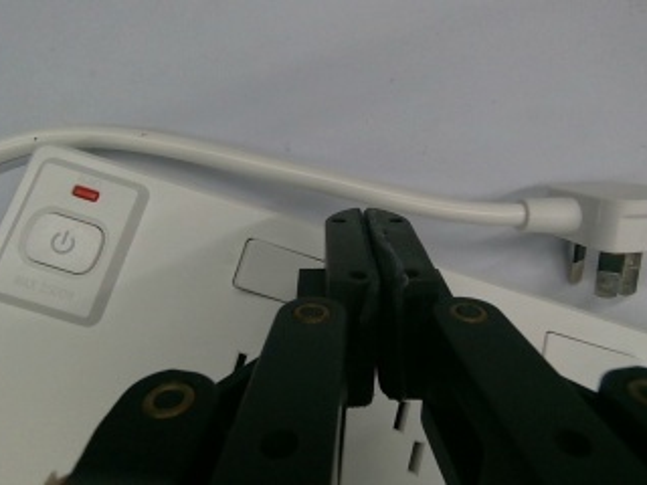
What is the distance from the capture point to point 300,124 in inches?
6.09

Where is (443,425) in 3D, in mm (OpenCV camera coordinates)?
(20, 30, 72)

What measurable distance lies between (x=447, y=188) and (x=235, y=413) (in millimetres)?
117

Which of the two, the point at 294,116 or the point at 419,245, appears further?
the point at 294,116

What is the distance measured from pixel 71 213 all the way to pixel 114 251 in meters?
0.015

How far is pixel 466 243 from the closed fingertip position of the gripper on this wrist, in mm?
56

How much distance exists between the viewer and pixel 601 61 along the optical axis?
0.172 metres

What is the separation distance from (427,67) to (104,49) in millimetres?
116

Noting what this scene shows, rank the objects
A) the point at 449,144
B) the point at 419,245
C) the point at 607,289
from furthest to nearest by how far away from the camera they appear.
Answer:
the point at 449,144 → the point at 607,289 → the point at 419,245

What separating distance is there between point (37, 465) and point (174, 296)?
0.050 metres

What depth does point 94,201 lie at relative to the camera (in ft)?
0.381

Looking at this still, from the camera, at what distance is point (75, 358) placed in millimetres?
110

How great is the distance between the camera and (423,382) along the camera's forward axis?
0.079m

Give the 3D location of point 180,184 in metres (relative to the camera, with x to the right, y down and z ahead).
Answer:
(-0.039, -0.016, 0.121)

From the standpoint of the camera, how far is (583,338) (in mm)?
123

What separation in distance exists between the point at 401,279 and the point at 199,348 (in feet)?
0.200

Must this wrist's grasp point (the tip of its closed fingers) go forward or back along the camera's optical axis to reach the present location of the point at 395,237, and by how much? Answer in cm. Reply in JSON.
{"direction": "back", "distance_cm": 1.9}

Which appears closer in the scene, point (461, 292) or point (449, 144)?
point (461, 292)

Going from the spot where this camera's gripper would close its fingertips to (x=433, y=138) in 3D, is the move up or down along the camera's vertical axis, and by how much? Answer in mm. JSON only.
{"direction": "up", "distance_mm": 40}

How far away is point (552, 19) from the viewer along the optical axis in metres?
0.173

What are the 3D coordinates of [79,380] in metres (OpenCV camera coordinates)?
(-0.060, 0.034, 0.109)

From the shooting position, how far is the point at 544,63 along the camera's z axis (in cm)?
16.9

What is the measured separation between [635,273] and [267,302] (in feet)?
0.403

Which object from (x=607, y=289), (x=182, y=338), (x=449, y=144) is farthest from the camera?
(x=449, y=144)

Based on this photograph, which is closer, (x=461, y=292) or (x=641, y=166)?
(x=461, y=292)

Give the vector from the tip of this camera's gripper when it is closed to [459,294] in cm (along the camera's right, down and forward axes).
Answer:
(2.5, 1.2, 0.9)

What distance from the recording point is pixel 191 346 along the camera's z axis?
4.47 inches
